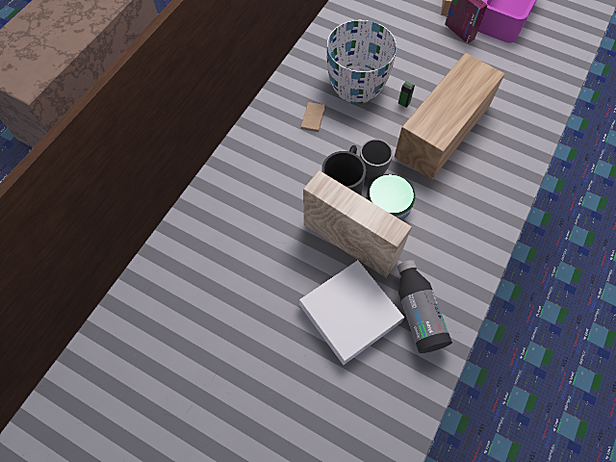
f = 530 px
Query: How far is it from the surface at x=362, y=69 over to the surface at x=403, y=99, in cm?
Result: 12.0 cm
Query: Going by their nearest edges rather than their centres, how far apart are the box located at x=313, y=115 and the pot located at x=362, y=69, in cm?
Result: 3.4 cm
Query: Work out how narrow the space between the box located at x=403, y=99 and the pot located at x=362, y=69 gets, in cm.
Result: 3.1 cm
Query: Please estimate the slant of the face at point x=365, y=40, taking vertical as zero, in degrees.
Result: 6 deg
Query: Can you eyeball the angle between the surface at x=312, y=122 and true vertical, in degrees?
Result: 89 deg
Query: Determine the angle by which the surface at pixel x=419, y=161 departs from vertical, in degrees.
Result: 0 deg
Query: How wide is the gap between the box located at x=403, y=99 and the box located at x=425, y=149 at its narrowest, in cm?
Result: 4.5 cm
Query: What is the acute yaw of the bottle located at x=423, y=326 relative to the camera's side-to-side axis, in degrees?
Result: 76 deg
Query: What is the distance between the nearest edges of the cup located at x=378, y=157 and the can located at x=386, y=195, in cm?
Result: 0.6 cm
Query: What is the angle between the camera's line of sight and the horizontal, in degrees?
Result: 64 deg
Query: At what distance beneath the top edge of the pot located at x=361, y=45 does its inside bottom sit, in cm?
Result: 10.4 cm
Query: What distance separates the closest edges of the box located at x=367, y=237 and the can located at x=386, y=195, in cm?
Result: 4.1 cm
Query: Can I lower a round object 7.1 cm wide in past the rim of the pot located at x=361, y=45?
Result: yes
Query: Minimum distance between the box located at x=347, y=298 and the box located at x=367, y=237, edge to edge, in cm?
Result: 1.2 cm
